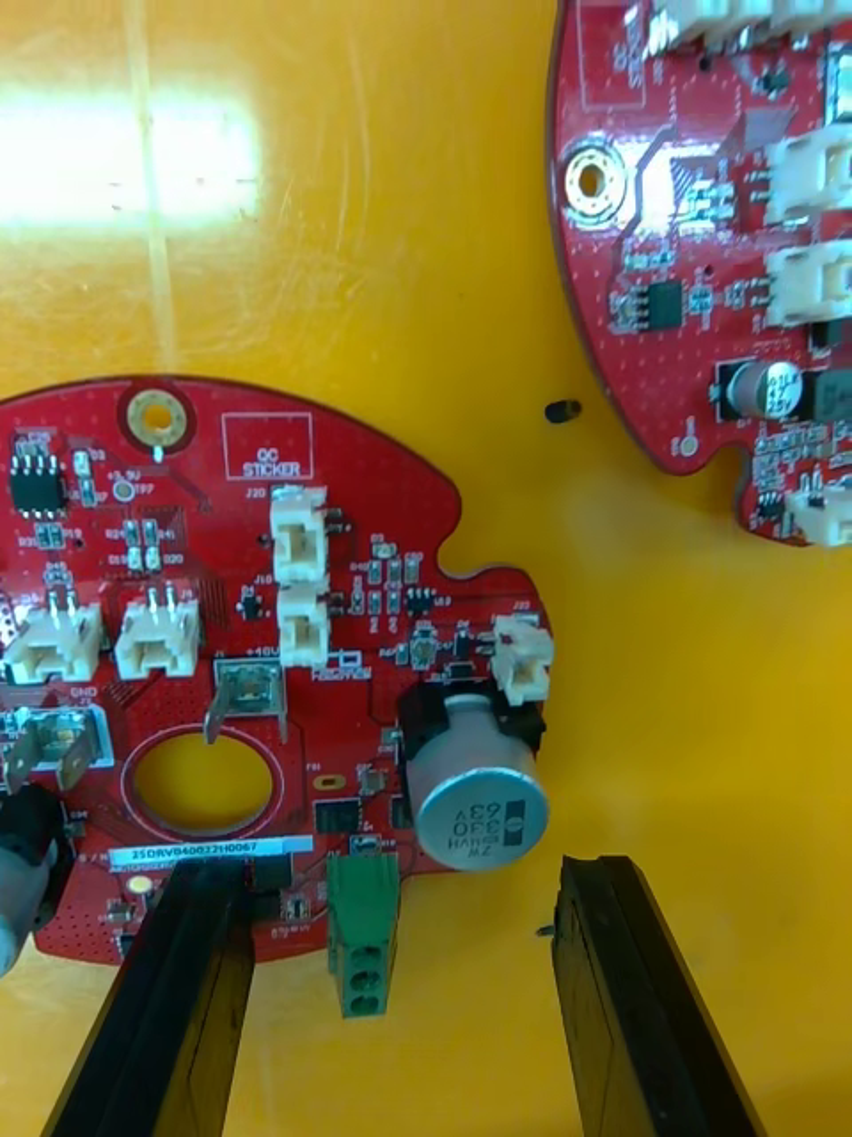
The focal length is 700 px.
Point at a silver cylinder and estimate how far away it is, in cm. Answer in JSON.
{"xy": [469, 795], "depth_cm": 7.8}
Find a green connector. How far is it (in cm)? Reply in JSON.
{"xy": [362, 901], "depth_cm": 9.6}
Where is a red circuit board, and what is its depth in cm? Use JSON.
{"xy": [212, 507], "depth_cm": 7.9}
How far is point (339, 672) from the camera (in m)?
0.090
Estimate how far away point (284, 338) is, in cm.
8.6
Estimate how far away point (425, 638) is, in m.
0.090
